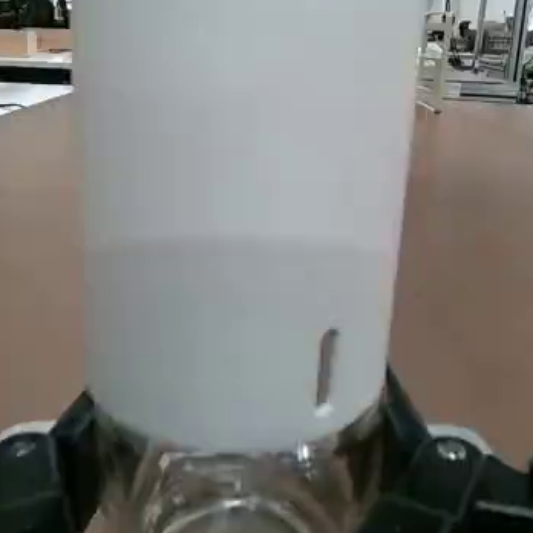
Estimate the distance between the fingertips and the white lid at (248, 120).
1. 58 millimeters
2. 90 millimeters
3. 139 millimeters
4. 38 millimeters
2. 90 millimeters
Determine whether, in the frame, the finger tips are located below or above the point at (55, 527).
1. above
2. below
1. above
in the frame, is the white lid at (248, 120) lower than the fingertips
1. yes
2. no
2. no
